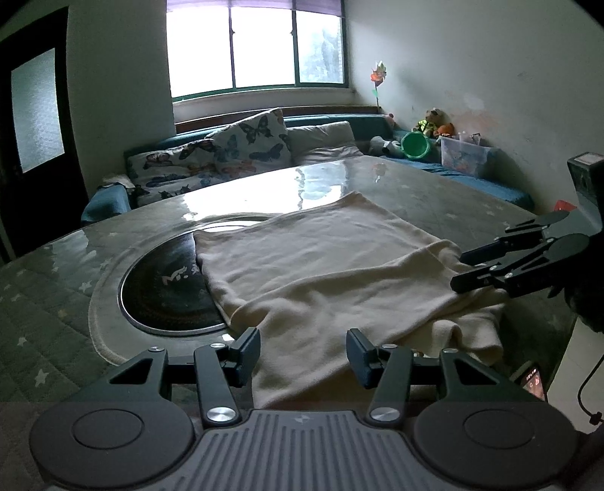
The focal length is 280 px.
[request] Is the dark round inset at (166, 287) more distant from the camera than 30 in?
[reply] Nope
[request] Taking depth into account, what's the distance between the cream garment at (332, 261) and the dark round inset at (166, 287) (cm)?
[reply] 20.1
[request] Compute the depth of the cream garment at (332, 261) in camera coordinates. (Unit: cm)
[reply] 32.3
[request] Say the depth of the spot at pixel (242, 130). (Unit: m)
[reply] 1.748
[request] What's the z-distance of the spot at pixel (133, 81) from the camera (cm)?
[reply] 137.1
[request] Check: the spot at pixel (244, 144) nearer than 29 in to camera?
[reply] Nope
